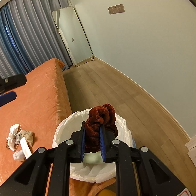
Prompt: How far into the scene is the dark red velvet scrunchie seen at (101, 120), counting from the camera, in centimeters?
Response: Roughly 11.0 centimeters.

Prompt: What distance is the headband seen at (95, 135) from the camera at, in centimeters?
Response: The depth is 9.8 centimeters.

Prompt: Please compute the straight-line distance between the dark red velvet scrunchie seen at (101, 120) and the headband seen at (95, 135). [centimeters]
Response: I get 2.0 centimeters.

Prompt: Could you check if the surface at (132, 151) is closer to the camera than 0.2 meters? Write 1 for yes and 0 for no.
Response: 1

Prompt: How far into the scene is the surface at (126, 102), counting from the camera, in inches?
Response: Around 38.0 inches.

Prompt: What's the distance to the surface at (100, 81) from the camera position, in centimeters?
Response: The surface at (100, 81) sits about 133.0 centimeters away.

